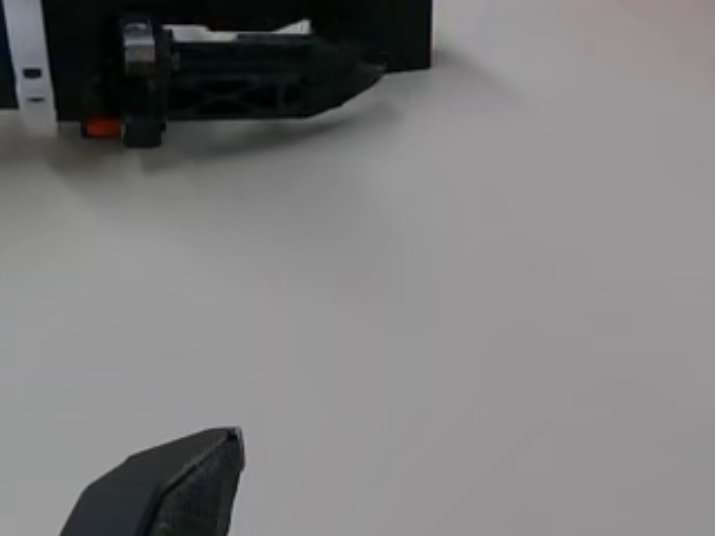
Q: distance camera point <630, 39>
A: 14.6 inches.
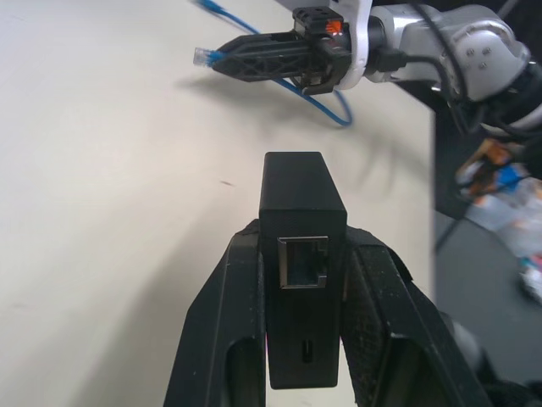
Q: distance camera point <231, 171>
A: 9.1 inches.
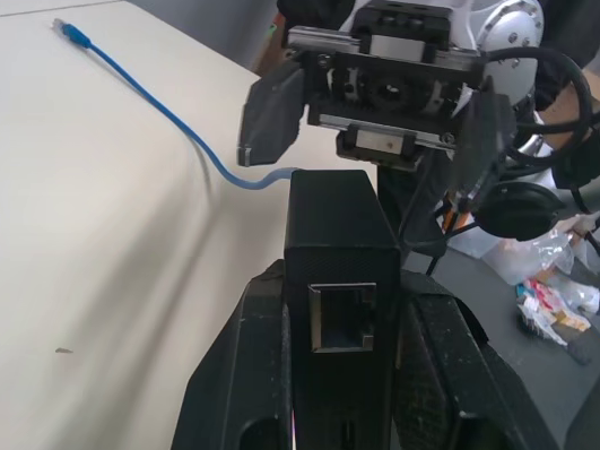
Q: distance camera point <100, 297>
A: 8.5 inches.
